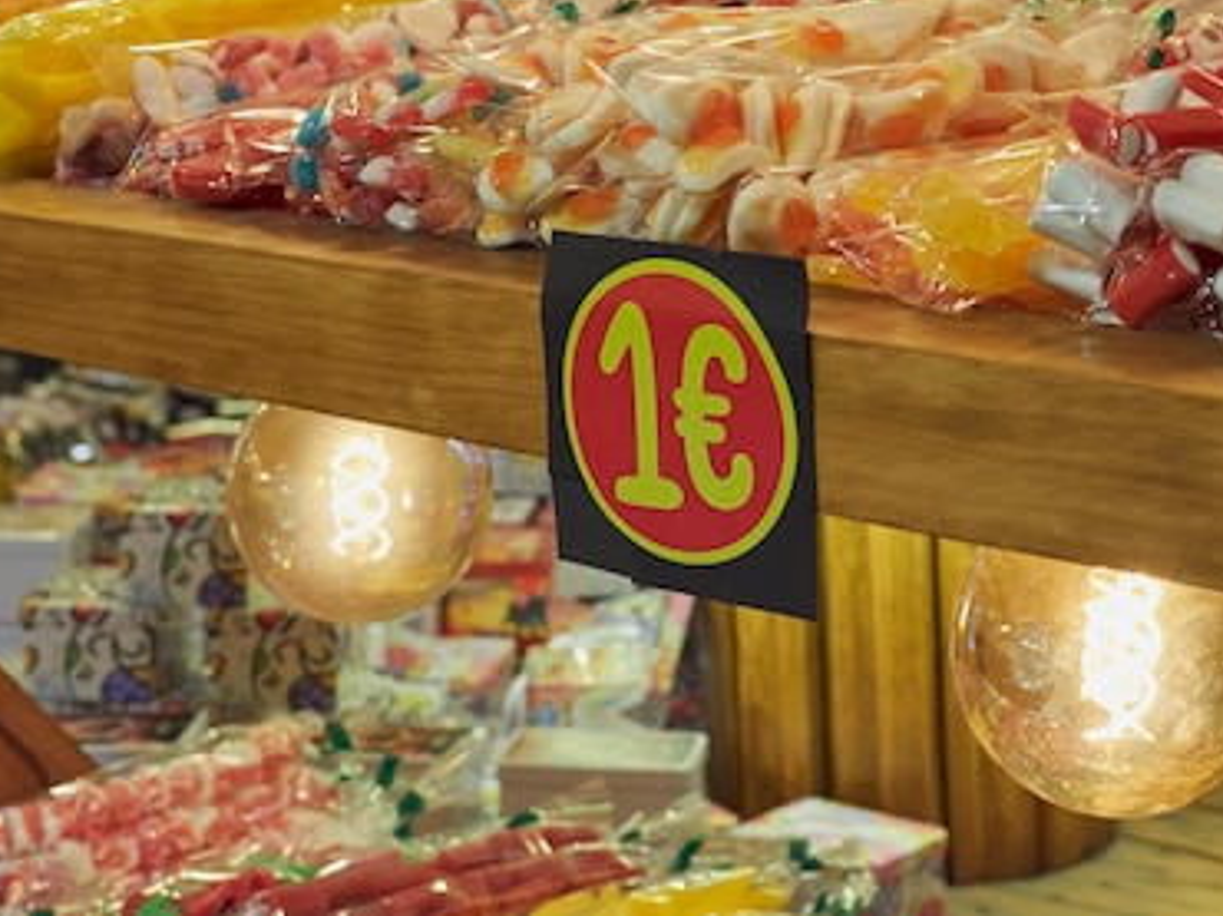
Quick one: depth of the white box on shelf at <8, 557>?

3.51 meters

Give me the range from the camera to the rolled candy stick at <1089, 206>.

1.90 meters

